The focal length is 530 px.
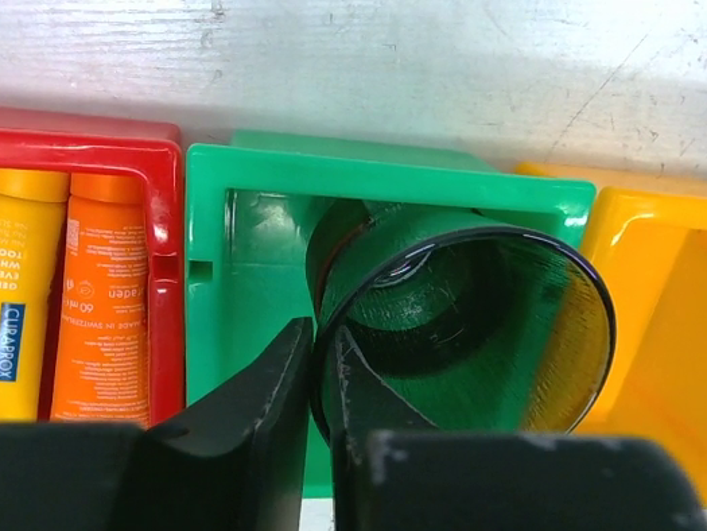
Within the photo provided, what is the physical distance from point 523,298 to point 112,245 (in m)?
0.142

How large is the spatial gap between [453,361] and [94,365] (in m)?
0.133

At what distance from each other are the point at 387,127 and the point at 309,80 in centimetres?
3.7

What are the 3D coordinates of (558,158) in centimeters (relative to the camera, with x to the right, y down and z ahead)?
(9.2, -4.8, 23.9)

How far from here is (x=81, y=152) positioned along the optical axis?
133 mm

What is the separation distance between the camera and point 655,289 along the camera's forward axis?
0.896 ft

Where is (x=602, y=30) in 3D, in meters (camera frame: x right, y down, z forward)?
(0.102, -0.096, 0.219)

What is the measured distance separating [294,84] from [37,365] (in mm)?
147

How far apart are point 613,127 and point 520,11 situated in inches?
2.69

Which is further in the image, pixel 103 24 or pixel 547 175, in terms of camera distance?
pixel 547 175

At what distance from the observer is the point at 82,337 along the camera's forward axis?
0.627 feet

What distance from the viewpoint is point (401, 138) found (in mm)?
225

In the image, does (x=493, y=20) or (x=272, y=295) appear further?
(x=272, y=295)

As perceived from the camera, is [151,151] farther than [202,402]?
Yes

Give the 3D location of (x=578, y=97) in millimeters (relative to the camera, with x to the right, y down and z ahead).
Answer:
(96, -72, 229)

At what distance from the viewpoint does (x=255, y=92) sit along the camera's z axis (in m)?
0.207

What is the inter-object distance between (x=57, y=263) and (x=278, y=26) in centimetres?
12.2

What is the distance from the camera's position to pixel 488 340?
185 mm

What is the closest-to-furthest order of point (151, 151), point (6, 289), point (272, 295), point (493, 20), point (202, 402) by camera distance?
1. point (202, 402)
2. point (151, 151)
3. point (6, 289)
4. point (493, 20)
5. point (272, 295)

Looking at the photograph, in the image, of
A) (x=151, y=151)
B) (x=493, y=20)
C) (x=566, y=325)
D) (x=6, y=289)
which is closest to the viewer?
(x=151, y=151)

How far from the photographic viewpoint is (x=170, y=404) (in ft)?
0.546

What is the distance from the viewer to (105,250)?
18.4 centimetres

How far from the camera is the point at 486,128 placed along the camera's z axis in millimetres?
228
